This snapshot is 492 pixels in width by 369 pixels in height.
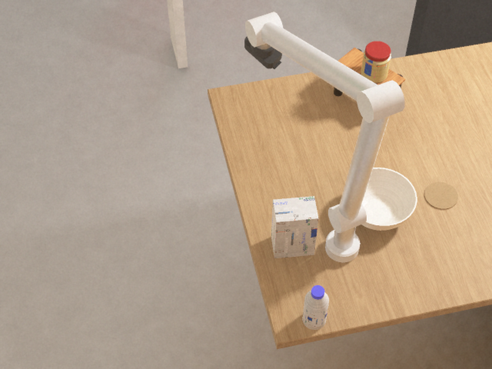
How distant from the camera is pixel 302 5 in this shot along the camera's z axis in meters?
3.77

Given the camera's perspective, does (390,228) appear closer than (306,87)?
Yes

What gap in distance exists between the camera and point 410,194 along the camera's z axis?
2230mm

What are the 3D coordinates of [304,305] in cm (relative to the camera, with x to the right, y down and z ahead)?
(13.6, 27.9, 200.1)

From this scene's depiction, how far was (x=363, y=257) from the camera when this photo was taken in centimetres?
217.4

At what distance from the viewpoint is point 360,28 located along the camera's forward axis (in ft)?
12.08

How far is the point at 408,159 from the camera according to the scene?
2.36m

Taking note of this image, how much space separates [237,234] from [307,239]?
0.96 m

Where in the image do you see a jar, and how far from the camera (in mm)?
(376, 61), 2311 mm

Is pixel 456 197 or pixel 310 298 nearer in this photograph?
pixel 310 298

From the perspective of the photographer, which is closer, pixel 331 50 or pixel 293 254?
pixel 293 254

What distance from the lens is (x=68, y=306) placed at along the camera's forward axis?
2884 mm

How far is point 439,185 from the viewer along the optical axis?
90.66 inches

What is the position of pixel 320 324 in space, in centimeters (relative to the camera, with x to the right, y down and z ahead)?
(17.6, 32.9, 203.9)

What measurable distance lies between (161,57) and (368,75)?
1.42 metres

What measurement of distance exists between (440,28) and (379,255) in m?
1.44

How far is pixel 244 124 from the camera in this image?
7.991ft

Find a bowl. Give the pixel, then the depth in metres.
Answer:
(388,200), 2.271 metres

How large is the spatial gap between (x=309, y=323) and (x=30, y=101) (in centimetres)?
184.4
